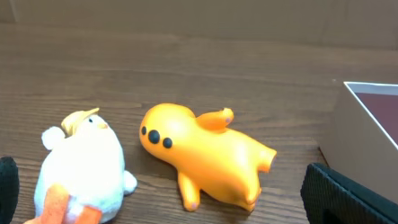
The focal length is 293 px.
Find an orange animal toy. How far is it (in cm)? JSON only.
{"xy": [211, 154], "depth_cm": 26.3}
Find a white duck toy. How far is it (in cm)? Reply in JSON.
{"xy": [85, 171], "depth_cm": 23.1}
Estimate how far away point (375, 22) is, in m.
0.556
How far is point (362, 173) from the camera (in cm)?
25.9
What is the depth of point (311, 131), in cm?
36.8
